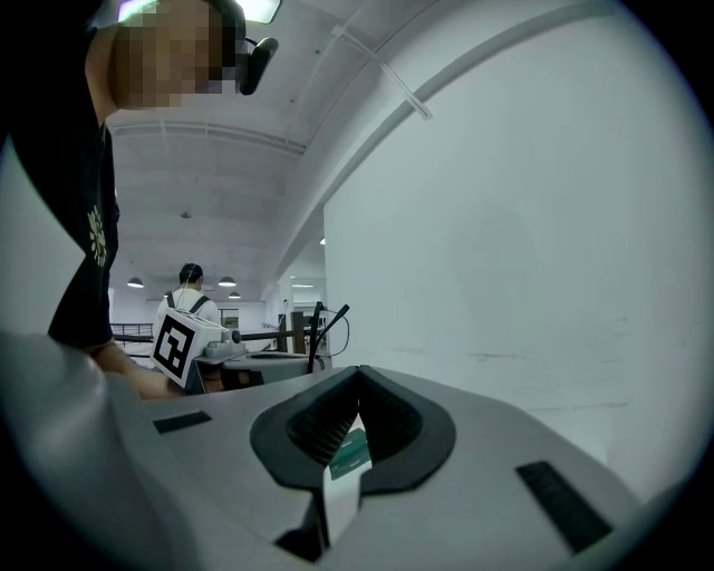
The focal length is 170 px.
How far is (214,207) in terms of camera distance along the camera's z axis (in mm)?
2851

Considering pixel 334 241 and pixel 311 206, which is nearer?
pixel 334 241

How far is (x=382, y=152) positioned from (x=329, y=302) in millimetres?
992

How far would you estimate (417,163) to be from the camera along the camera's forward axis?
582 mm

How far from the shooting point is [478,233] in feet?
1.369

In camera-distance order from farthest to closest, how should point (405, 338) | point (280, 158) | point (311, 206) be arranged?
point (280, 158), point (311, 206), point (405, 338)

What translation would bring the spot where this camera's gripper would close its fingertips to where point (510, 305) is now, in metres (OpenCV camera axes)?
(0.395, 0.003, 0.237)

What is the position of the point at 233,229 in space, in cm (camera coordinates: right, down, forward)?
(-336.5, -145.4, 380.2)

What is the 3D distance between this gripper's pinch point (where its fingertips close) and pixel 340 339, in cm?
99.2

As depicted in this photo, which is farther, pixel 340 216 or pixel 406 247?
pixel 340 216

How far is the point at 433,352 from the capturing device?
0.523 meters

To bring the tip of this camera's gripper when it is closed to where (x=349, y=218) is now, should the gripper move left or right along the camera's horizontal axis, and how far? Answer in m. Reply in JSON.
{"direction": "left", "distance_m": 0.049}

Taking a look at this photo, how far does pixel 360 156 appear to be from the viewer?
87.6 cm

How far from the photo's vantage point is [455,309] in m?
0.473

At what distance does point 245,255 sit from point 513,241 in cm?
645.8

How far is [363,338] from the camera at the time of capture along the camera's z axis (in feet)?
2.783

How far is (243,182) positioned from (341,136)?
2.437 m

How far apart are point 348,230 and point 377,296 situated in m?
0.467

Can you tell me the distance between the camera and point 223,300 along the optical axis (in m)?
4.779

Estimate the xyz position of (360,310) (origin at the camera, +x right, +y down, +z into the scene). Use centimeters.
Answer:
(1.0, 14.4, 87.4)

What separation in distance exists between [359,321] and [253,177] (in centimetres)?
317.0

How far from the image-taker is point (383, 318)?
735mm

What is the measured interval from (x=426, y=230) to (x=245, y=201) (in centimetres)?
387.8

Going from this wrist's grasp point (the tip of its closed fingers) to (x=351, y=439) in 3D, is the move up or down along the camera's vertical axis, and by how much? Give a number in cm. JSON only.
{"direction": "down", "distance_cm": 42.7}

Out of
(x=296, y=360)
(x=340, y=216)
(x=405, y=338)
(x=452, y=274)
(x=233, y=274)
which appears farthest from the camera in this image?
(x=233, y=274)

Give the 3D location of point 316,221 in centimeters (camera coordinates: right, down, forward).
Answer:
(-42.3, -61.4, 158.7)

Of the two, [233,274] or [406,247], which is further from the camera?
[233,274]
